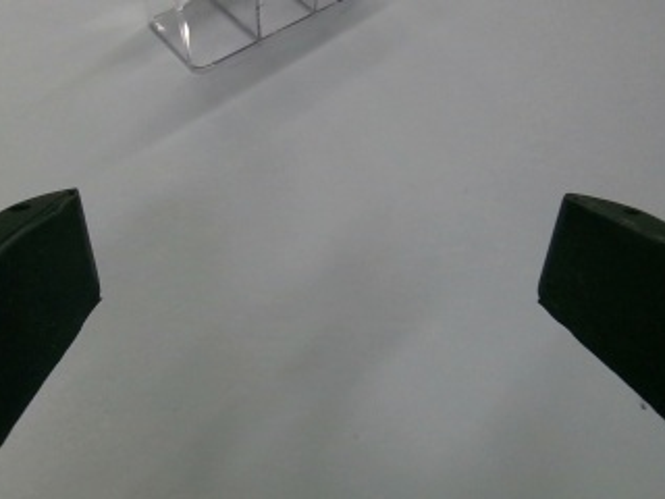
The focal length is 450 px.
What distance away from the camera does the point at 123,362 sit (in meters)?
0.169

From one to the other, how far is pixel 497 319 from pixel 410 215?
0.058 meters

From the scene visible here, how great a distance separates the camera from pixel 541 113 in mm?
247

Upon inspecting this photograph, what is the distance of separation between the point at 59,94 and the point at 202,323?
0.156m

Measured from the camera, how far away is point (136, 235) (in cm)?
19.4

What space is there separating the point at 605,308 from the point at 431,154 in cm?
15.9

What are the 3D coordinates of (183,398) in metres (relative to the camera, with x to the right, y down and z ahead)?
(-0.056, 0.056, 0.165)

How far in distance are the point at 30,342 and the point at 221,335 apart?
4.47 inches

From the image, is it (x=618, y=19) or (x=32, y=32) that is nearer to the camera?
(x=32, y=32)

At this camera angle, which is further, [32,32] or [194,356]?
[32,32]

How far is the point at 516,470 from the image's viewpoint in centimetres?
16.4

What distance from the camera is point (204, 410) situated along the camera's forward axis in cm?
16.3

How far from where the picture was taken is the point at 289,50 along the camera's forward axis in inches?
10.16

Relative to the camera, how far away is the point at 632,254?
0.246 ft

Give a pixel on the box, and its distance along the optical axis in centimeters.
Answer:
[235,32], 25.6 centimeters

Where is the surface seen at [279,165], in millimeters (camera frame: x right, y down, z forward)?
(-26, -41, 219)

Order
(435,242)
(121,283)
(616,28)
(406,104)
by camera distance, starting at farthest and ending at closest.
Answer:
(616,28) → (406,104) → (435,242) → (121,283)

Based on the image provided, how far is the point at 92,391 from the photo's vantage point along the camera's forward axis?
6.40 inches
